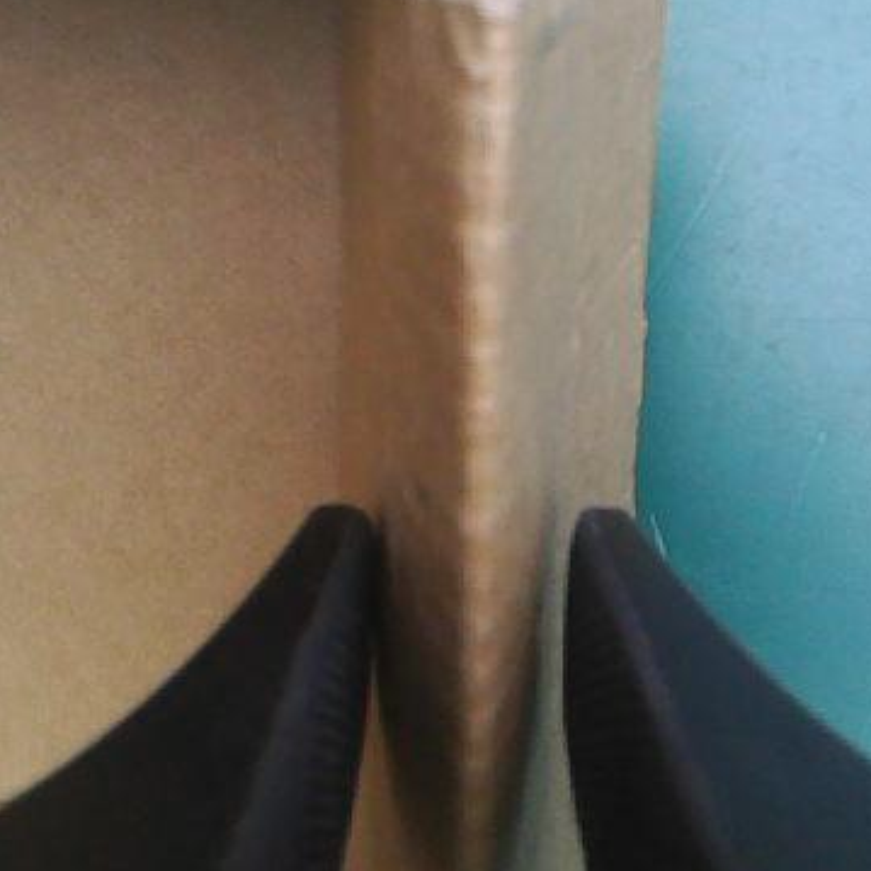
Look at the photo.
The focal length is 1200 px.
What's the lateral misalignment of the box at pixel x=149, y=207 relative to the jaws? Roughly is fine. Don't use digits. -> Fifty-two millimetres left.
In the direction the gripper is pointing, how far off is the box? Roughly is fine. Don't use digits. -> Eighty-four millimetres.
